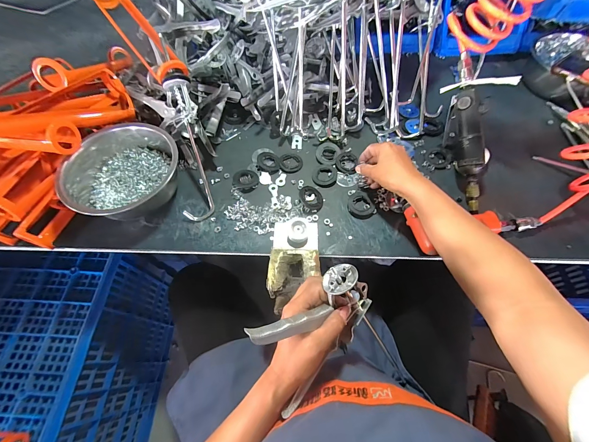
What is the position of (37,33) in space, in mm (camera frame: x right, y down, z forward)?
(-732, -532, 760)

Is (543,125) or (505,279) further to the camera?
(543,125)

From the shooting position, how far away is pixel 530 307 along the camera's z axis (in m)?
0.30

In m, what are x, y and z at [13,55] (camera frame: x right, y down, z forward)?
(-0.735, -0.434, 0.700)

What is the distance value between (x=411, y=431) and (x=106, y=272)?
66.5cm

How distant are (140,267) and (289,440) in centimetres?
66.9

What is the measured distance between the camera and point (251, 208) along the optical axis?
1.560 feet

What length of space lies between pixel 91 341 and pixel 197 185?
0.41 m

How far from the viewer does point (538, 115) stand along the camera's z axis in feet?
2.00

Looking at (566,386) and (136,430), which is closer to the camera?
(566,386)

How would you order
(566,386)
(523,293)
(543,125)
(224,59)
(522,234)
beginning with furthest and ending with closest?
(543,125), (224,59), (522,234), (523,293), (566,386)

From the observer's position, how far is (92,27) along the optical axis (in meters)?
0.80

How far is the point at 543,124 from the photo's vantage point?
60.2 cm

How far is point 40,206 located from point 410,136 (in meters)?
0.68

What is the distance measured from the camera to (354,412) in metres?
0.27

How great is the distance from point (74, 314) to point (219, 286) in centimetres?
34.4

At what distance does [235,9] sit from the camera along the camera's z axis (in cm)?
53.9

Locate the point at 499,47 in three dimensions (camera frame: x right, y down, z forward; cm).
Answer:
(53.7, -45.4, 69.8)

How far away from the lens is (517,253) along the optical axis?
12.74 inches

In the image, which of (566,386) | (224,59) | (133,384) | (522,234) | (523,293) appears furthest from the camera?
(133,384)

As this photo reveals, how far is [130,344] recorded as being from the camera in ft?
2.39

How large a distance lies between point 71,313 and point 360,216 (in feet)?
2.14

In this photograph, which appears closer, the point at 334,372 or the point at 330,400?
the point at 330,400
